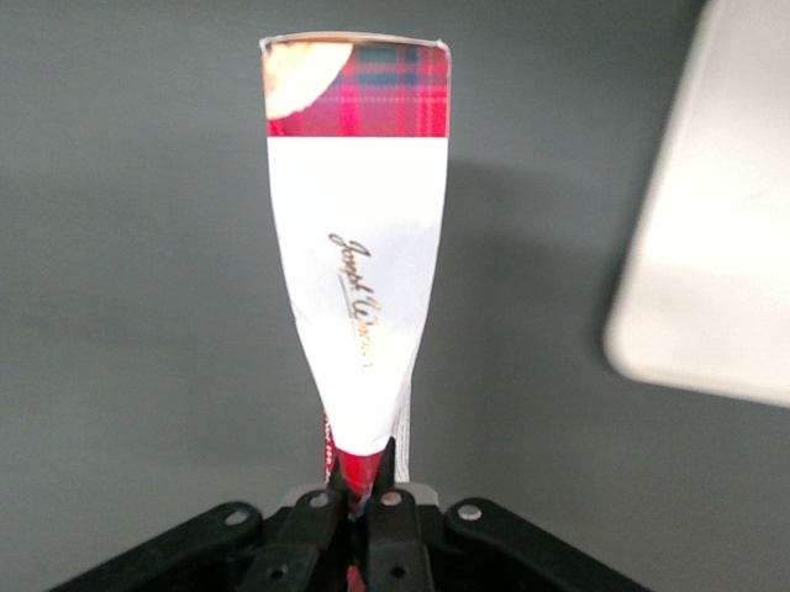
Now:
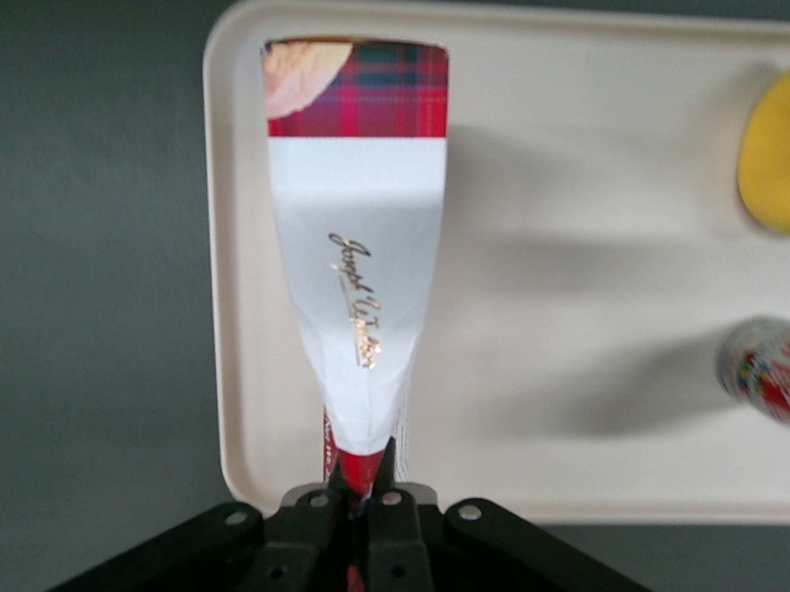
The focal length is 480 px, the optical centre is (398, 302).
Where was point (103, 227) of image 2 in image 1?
[568, 126]
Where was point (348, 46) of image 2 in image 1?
moved
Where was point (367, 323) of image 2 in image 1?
moved
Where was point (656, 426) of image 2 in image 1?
out of view
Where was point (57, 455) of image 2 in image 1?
[471, 303]
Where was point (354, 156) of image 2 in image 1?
moved
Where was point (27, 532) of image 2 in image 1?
[430, 359]
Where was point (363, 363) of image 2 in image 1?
moved
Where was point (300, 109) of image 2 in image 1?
moved
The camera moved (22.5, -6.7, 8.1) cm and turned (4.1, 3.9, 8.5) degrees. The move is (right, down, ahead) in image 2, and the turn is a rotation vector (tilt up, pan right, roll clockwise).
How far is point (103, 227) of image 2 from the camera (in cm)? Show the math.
Match in image 1: (568, 126)
Lens distortion: small
Without the rotation = (568, 126) rotated by (-4.1, -3.9, -8.5) degrees = (505, 147)
Disparity in x = 505 - 103 = 402 px
Pixels from centre = 505 - 398 = 107 px
Depth = (focal length × move right - pixels from centre × move ahead) / disparity = (480 × 22.5 - 107 × 8.1) / 402 = (10800 - 866.7) / 402 = 9933.3 / 402 = 24.7 cm
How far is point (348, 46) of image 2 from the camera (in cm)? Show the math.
Match in image 1: it moved, so can't triangulate
Estimated depth ≈ 9.8 cm
